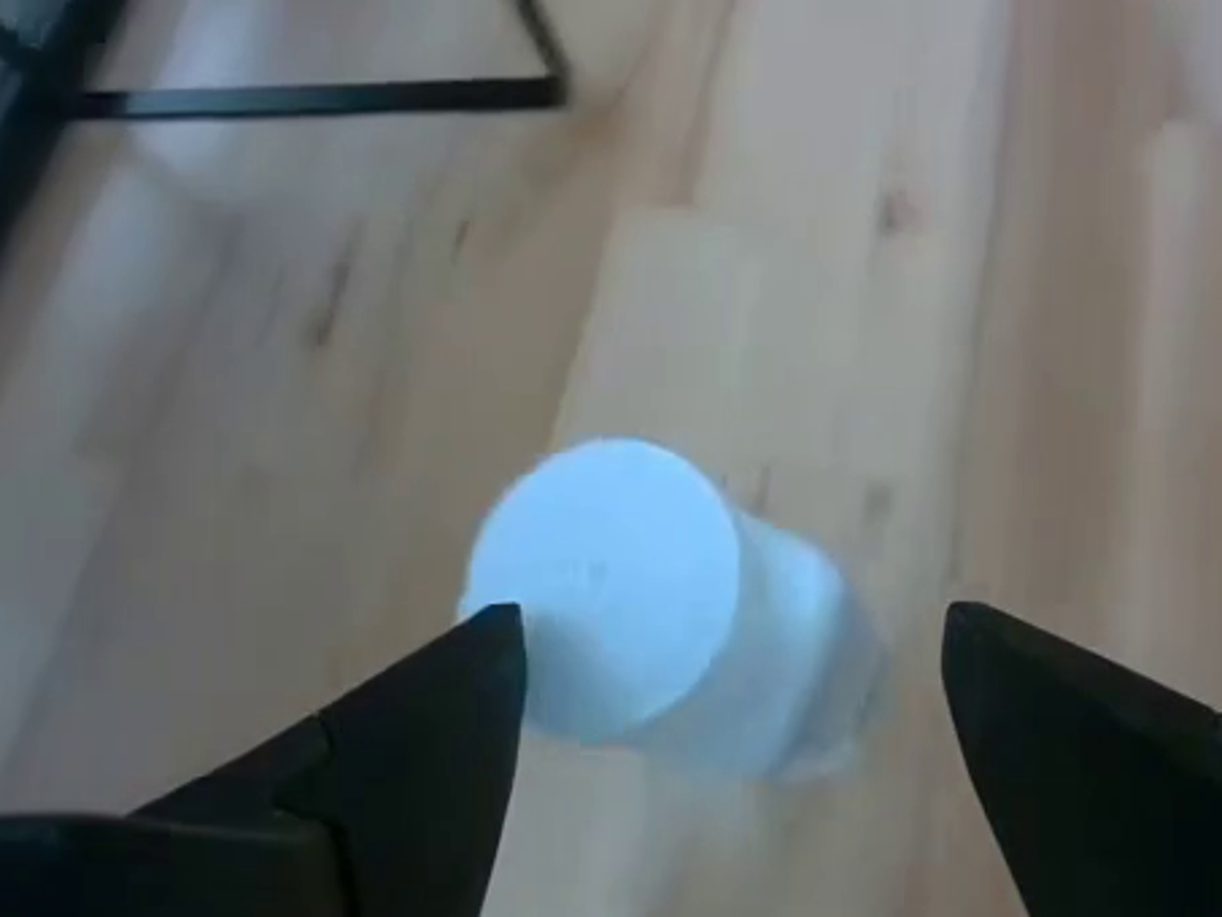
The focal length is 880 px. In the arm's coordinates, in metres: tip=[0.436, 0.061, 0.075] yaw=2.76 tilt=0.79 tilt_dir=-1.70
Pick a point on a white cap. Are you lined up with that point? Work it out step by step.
White cap: pixel (640, 608)
Where the gripper would land if lowered straight down: (733, 647)
Gap right in the picture ≈ -0.010 m
Gap up in the picture ≈ 0.004 m
Picture right, in the arm's axes = (cos(yaw), sin(yaw)) = (cos(2.76), sin(2.76)) = (-0.928, 0.372)
Picture up, in the arm's axes = (-sin(yaw), cos(yaw)) = (-0.372, -0.928)
Move = gap right · picture right + gap up · picture up = -0.010 · (-0.928, 0.372) + 0.004 · (-0.372, -0.928) = (0.008, -0.007) m
New position = tip + move = (0.436, 0.061) + (0.008, -0.007) = (0.444, 0.054) m
Distance to move = √(0.008² + (-0.007)²) = 0.011 m
Lined up (within 0.02 m)? 0.011 < 0.02, so yes
